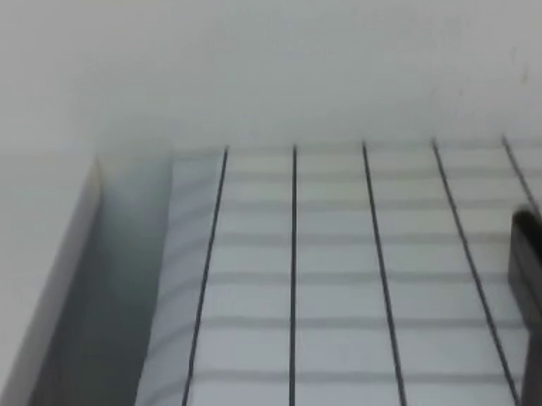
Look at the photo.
> Is the point at (304, 277) more in the foreground than the point at (219, 178)? Answer yes or no.
Yes
> distance from the point at (299, 310) to the point at (266, 55)?
Roughly 224 millimeters
> which is nearer, the point at (266, 55) or the point at (299, 310)
The point at (299, 310)
> Out of the point at (188, 227) and the point at (314, 327), which is closer in?
The point at (314, 327)
> How far does the point at (219, 178) sit from the point at (188, 227)?
Roughly 64 millimeters
